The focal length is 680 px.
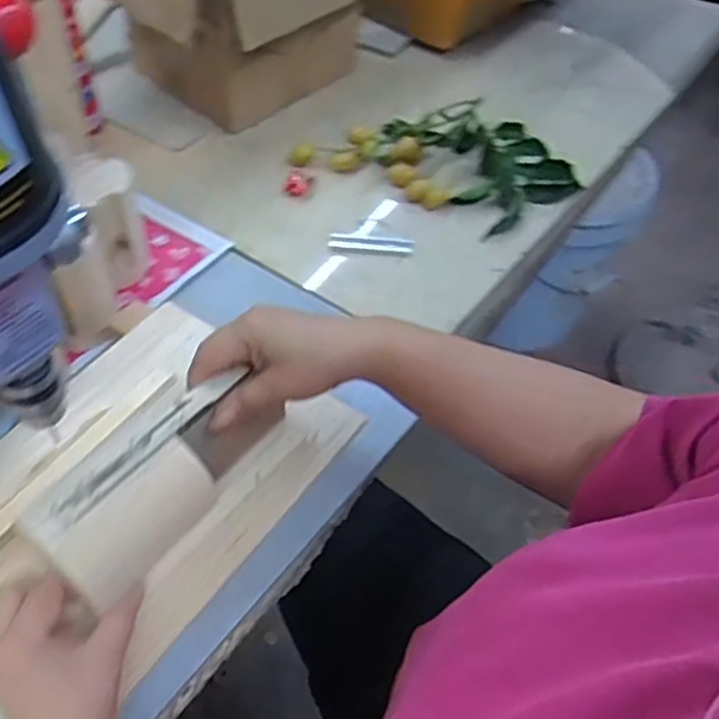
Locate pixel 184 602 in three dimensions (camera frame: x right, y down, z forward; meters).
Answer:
(-0.112, 0.156, 0.414)

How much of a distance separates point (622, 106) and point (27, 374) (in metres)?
0.830

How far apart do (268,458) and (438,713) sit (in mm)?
243

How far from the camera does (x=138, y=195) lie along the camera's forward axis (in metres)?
0.718

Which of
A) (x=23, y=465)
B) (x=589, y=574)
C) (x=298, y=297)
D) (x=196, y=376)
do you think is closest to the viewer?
(x=589, y=574)

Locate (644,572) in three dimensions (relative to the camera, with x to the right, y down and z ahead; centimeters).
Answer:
(9.7, 7.5, 24.8)

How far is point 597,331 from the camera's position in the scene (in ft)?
5.191

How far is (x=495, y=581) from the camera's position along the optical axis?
0.318 m

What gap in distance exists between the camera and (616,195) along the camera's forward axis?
4.251 ft

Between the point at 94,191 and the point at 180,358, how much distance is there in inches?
6.71

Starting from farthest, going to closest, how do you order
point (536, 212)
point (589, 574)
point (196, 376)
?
1. point (536, 212)
2. point (196, 376)
3. point (589, 574)

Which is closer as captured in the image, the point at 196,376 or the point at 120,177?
the point at 196,376

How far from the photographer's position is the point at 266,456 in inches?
18.57

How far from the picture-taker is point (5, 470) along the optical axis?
0.463 m

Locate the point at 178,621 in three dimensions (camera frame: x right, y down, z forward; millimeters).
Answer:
(-115, 167, 410)

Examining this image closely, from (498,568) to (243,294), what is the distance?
15.98 inches

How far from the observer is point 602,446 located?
40.9cm

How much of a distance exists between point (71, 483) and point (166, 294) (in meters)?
0.298

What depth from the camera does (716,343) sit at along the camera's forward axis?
5.390 feet

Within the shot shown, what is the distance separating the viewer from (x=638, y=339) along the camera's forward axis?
5.306 ft

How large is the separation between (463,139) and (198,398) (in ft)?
1.591

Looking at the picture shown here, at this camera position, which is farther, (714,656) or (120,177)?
(120,177)

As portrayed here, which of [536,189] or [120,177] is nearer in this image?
[120,177]
